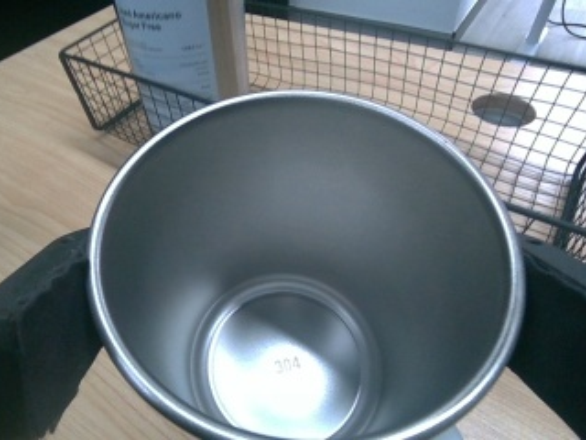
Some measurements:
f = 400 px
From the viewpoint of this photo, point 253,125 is 99 mm away.
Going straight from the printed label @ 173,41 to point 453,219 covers 216 mm.
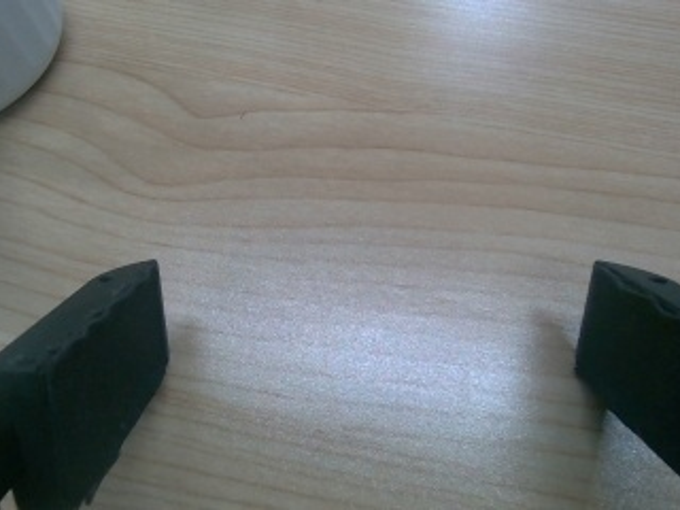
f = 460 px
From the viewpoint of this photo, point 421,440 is 93 mm away.
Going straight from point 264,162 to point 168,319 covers 48 mm.
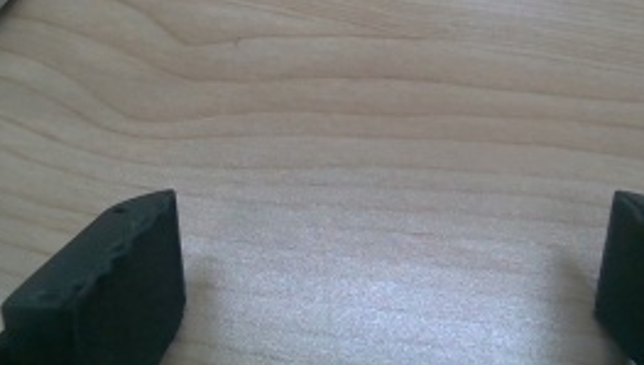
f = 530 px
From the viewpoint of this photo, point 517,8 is 139 mm away.
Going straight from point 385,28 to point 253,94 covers 39 mm.
